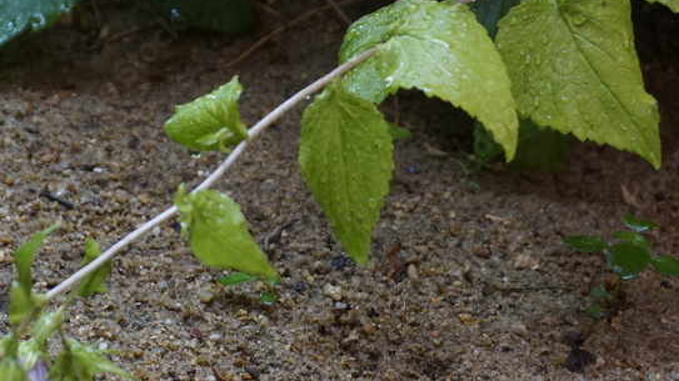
Q: Determine the length of the dark green leaf at 347,164. Reply in plain English.
A: The real-world length of the dark green leaf at 347,164 comes to approximately 54 millimeters.
Q: Q: distance between the green leaf at 580,63 and the leafy plant at 628,252? Reply in plain English.
A: The actual distance between the green leaf at 580,63 and the leafy plant at 628,252 is close to 80 millimeters.
Q: Work out how far the dark green leaf at 347,164 is from the camera's viewpoint. Reply in plain English.
A: Along the camera's viewing axis, the dark green leaf at 347,164 is 445 millimeters out.
Q: Tell me the distance from the viewpoint to the green leaf at 580,63. Reply in plain English.
A: The distance from the camera to the green leaf at 580,63 is 474 millimeters.
